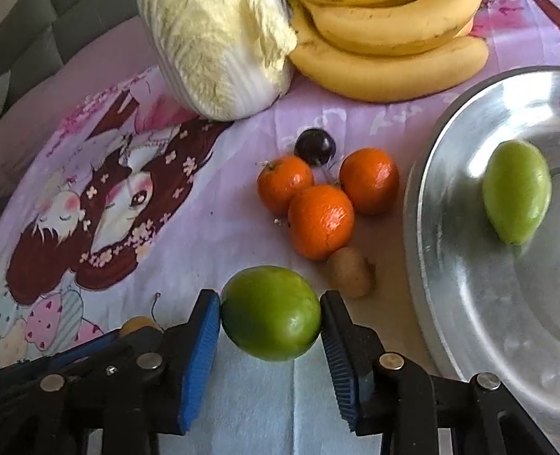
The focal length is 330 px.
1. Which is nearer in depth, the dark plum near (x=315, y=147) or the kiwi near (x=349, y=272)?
the kiwi
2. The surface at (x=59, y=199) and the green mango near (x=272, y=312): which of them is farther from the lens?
the surface at (x=59, y=199)
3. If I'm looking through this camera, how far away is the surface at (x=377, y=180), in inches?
6.8 inches
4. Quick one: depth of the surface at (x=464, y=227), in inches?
6.3 inches
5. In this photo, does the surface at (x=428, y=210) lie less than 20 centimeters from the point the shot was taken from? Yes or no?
yes
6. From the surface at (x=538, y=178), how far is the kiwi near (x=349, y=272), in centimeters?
10.9 centimeters
